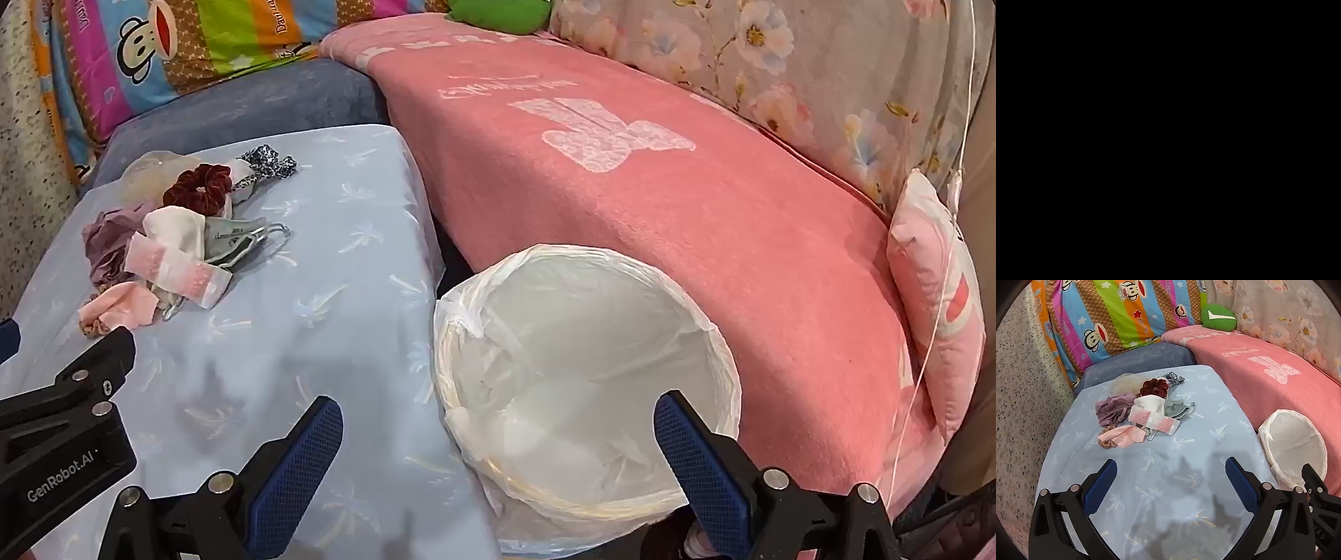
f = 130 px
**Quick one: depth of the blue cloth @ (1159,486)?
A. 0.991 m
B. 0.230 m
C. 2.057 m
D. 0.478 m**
B.

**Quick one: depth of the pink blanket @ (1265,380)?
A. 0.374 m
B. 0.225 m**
A.

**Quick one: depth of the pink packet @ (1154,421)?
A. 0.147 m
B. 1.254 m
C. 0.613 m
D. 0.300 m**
D.

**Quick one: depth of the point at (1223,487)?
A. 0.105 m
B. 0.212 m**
B.

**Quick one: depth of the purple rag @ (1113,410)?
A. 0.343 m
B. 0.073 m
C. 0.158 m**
A.

